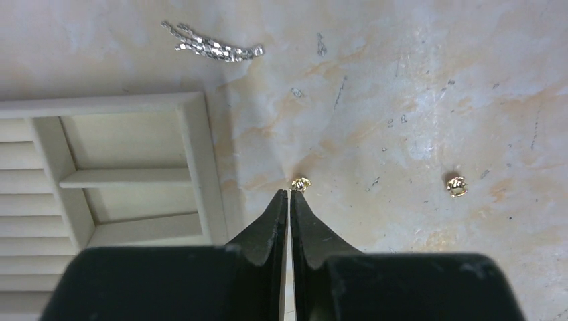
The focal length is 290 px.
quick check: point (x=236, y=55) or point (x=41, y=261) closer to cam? Point (x=236, y=55)
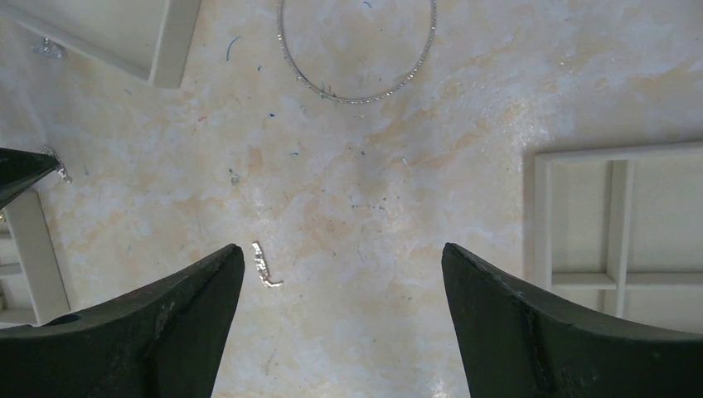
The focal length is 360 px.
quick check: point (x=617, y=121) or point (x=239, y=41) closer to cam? Point (x=617, y=121)
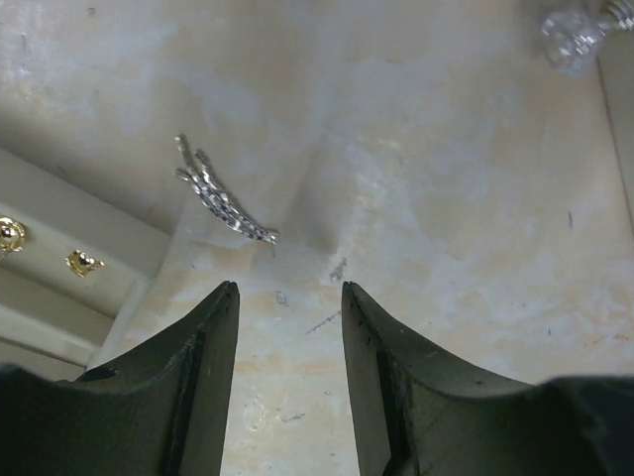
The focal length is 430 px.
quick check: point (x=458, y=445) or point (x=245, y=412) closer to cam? Point (x=458, y=445)
